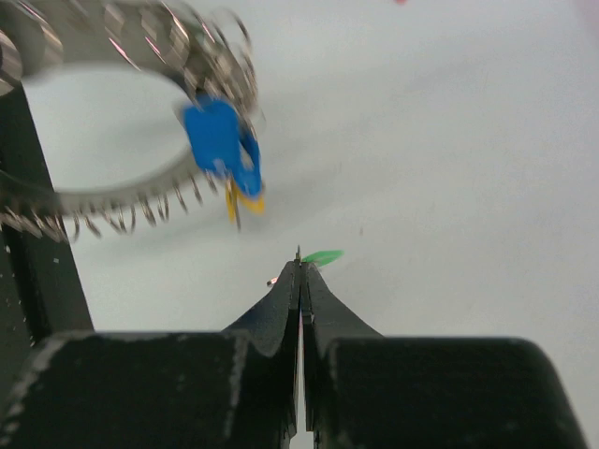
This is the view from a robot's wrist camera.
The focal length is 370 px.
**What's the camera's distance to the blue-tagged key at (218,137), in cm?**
17.0 centimetres

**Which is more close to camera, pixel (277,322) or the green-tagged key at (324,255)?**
pixel (277,322)

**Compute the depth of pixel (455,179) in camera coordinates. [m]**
0.407 metres

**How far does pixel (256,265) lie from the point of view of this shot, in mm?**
334 millimetres

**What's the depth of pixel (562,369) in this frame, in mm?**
376 millimetres

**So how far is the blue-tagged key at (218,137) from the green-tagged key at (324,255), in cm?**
20.2 centimetres

